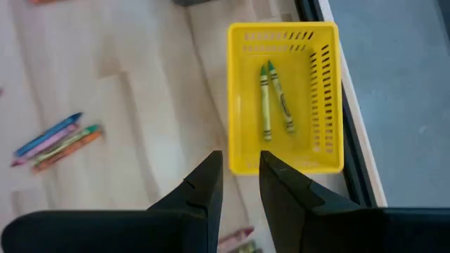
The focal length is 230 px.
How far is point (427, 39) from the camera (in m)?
1.12
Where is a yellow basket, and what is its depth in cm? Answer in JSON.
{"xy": [299, 45], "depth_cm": 26.1}
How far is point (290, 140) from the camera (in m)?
0.28
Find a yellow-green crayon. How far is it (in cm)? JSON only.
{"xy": [274, 76], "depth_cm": 27.4}
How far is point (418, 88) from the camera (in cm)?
111.1
